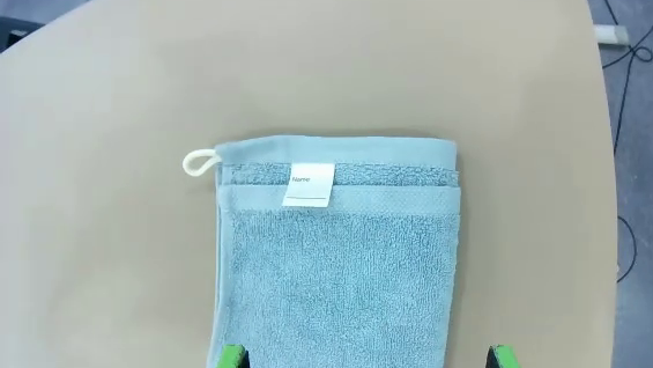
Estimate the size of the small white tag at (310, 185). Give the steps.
Actual span ≈ 3.0 cm
Endpoints: (288, 185), (332, 185)
Span in pixels = 332 − 288 = 44 px
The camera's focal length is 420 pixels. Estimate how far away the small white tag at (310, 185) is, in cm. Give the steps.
Depth = focal length × actual span / span in pixels = 420 × 3.0 / 44 = 28.6 cm
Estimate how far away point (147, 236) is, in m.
0.319
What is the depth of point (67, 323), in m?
0.346
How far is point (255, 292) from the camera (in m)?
0.280
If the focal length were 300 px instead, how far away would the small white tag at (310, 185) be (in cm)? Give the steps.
Depth = focal length × actual span / span in pixels = 300 × 3.0 / 44 = 20.5 cm
